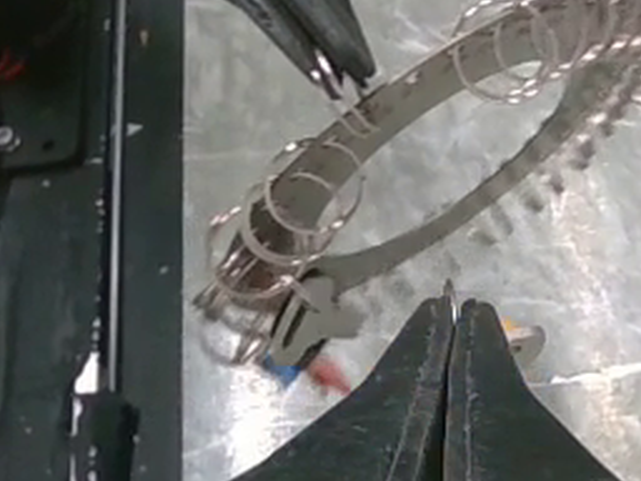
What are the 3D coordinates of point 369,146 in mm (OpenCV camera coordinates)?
(11, -20, 216)

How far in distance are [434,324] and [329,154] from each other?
0.093 m

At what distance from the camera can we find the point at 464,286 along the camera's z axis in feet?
1.525

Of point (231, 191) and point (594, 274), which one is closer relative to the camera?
point (594, 274)

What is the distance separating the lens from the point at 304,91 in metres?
0.529

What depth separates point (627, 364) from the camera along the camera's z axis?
1.423 feet

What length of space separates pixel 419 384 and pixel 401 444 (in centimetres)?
1.7

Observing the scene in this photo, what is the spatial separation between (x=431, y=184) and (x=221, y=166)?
10.9 centimetres

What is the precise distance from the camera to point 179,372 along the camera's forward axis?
0.478 metres

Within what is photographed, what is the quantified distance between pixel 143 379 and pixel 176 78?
0.167 m

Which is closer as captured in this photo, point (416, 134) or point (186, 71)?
point (416, 134)

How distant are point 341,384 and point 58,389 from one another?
0.131 m

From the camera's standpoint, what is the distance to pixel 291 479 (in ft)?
0.274

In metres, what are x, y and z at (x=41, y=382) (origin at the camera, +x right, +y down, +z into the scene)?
(-0.126, 0.065, 0.484)

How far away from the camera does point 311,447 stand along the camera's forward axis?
92mm

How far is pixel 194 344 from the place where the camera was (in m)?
0.479

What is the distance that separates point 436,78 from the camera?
0.205 meters

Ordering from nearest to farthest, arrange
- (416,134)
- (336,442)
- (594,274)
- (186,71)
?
(336,442)
(594,274)
(416,134)
(186,71)

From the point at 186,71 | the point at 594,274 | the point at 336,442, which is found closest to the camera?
the point at 336,442

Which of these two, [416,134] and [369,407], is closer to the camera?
[369,407]

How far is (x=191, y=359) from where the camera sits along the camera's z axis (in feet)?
1.562

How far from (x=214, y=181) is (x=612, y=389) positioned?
0.736 ft

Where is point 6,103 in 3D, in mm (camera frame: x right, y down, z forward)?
(-163, -72, 548)
